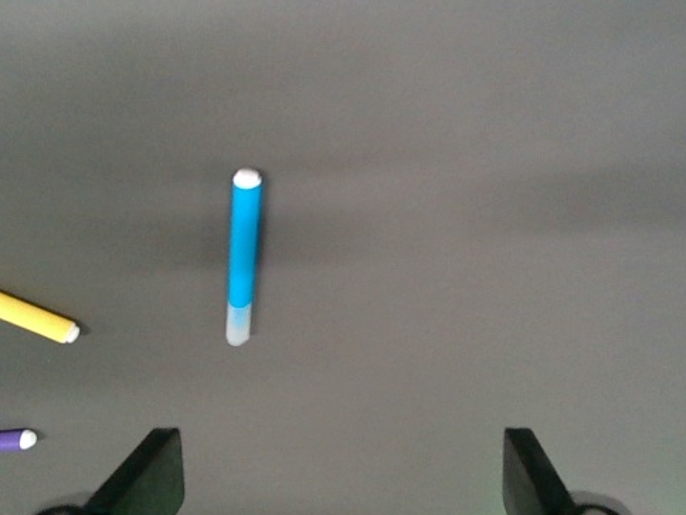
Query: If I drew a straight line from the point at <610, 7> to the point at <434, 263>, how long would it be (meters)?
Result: around 0.171m
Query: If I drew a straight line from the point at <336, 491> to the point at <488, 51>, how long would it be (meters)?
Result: around 0.403m
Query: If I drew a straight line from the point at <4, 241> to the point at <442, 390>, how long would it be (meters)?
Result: around 0.321m
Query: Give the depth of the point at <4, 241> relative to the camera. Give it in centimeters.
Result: around 36.1cm
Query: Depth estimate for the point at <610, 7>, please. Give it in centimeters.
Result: around 25.7cm
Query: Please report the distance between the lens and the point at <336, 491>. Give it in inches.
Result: around 19.9in
